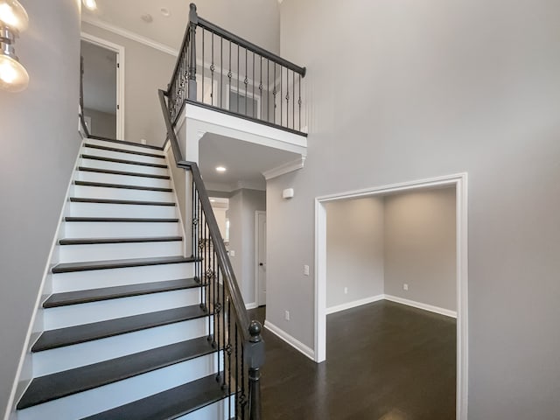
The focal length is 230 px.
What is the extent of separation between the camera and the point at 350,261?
521cm

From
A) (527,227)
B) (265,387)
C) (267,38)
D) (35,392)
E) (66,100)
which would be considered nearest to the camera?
(35,392)

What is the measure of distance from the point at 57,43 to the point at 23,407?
2.45m

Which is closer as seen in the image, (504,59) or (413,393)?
(504,59)

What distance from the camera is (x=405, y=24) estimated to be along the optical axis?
6.93 feet

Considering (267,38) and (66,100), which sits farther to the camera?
(267,38)

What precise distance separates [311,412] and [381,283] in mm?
4128

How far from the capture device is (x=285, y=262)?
365 centimetres

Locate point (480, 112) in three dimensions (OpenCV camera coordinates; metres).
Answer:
(1.40, -0.68, 1.63)

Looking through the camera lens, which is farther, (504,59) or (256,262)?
(256,262)

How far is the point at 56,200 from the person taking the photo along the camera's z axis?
1.86 metres

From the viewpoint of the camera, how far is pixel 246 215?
16.6 feet

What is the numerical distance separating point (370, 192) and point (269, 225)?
2070 mm

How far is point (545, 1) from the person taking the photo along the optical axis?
4.50ft

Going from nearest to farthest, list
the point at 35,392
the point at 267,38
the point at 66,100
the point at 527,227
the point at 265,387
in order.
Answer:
the point at 35,392 < the point at 527,227 < the point at 66,100 < the point at 265,387 < the point at 267,38

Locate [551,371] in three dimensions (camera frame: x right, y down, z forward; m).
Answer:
(1.54, 0.92, 1.33)

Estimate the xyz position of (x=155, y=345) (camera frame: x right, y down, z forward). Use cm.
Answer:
(-87, 94, 163)

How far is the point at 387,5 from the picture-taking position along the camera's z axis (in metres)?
2.28

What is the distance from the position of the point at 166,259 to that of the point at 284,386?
6.17 ft

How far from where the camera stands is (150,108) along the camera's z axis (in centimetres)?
493

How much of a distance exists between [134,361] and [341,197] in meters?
2.33

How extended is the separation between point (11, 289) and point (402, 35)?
3.29 meters

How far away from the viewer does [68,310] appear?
154cm
